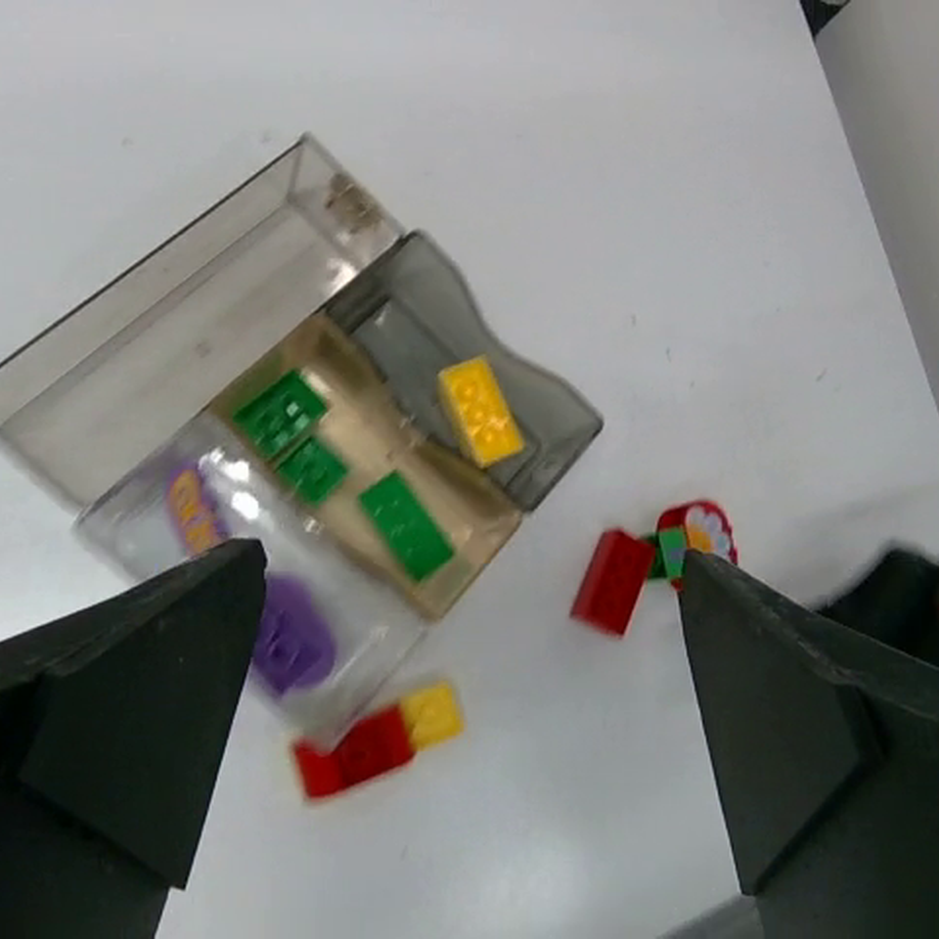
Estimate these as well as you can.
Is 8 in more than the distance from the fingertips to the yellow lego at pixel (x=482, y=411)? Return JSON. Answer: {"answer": false}
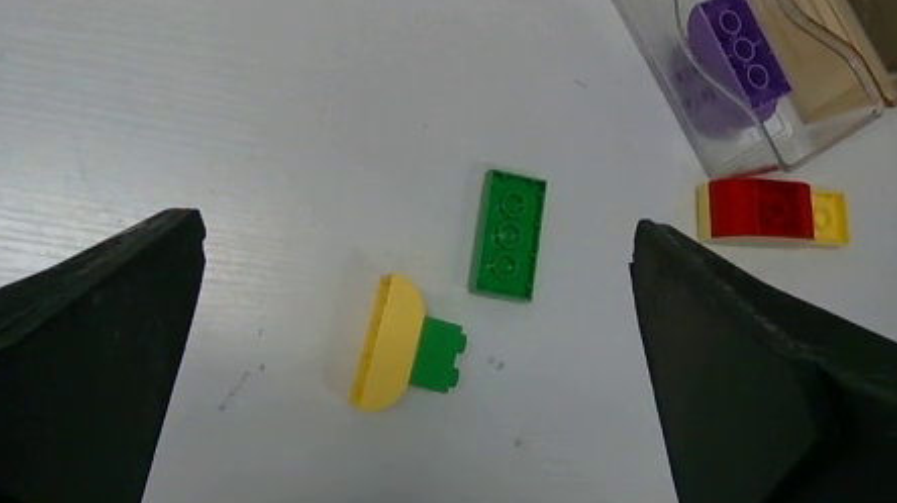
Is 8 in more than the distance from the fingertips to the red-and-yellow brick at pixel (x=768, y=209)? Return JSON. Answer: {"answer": false}
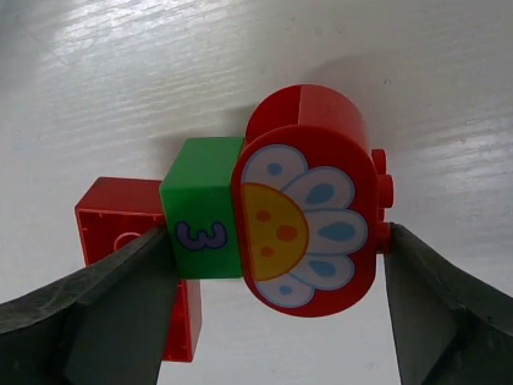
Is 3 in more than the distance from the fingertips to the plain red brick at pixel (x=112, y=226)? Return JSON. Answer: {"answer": true}
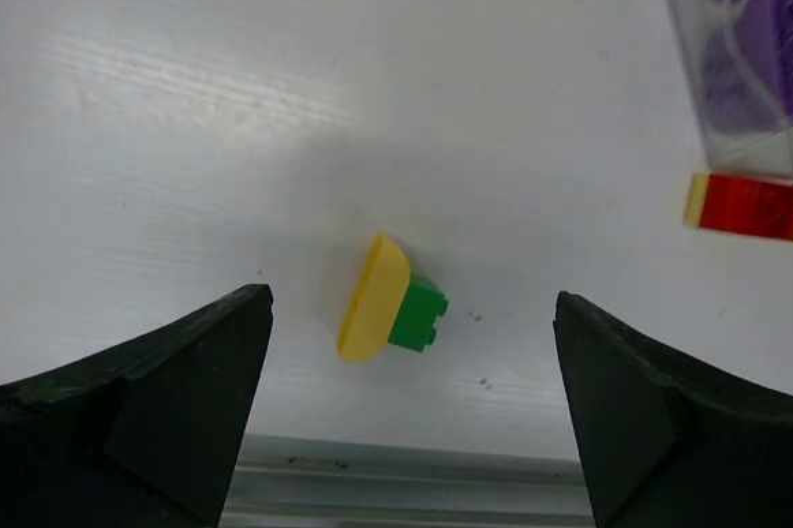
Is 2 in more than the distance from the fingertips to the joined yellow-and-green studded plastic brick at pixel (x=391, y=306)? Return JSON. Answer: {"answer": false}
